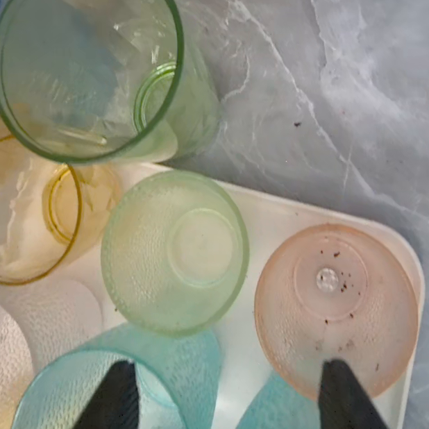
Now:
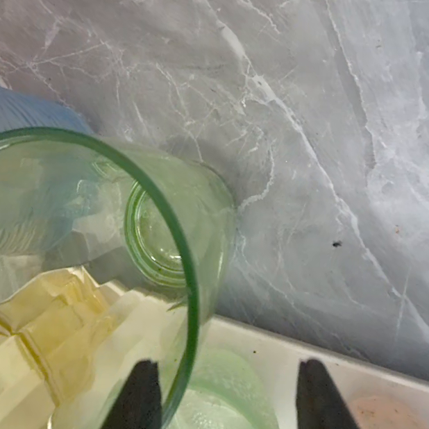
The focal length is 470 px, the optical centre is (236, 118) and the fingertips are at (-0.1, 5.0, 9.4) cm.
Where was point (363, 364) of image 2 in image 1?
[315, 207]
